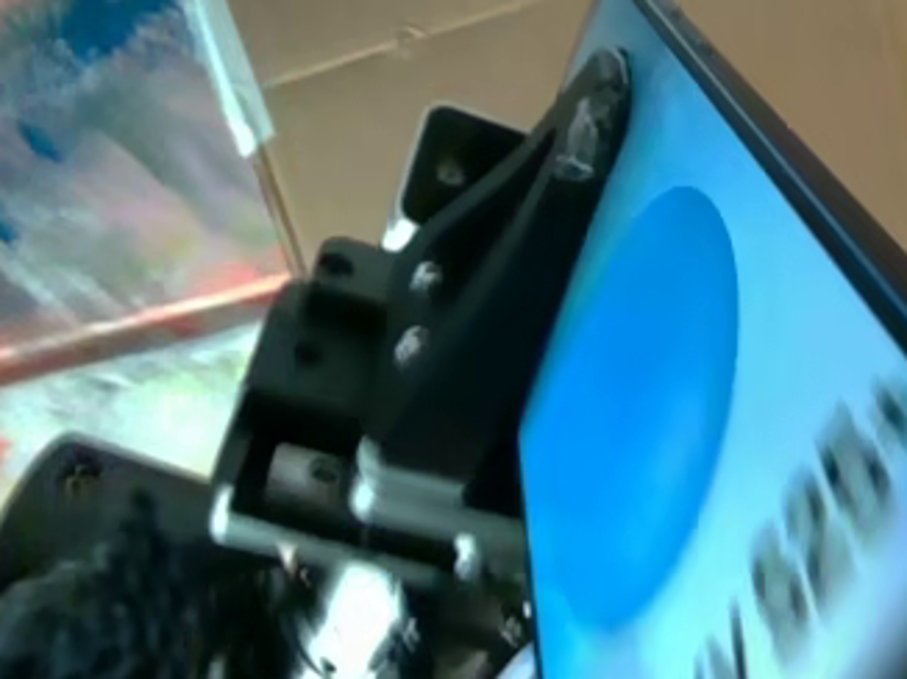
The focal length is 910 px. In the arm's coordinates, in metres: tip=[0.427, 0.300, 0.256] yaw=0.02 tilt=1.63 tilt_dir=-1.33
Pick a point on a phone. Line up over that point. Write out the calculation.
Phone: pixel (794, 477)
Going straight down, the gripper lands at: (675, 529)
Offset right in the picture ≈ -0.015 m (measured in the arm's xy plane; from this camera angle, the point appears right of the landing spot)
Offset up in the picture ≈ 0.007 m
Picture right, in the arm's axes = (cos(yaw), sin(yaw)) = (cos(0.02), sin(0.02)) = (1.000, 0.020)
Picture up, in the arm's axes = (-sin(yaw), cos(yaw)) = (-0.020, 1.000)
Move = offset right × picture right + offset up × picture up = -0.015 × (1.000, 0.020) + 0.007 × (-0.020, 1.000) = (-0.015, 0.007) m
Goal = tip + move = (0.427, 0.300) + (-0.015, 0.007) = (0.412, 0.307) m
Length of the move = √((-0.015)² + 0.007²) = 0.017 m
Already lined up (within 0.02 m)? 0.017 < 0.02, so yes
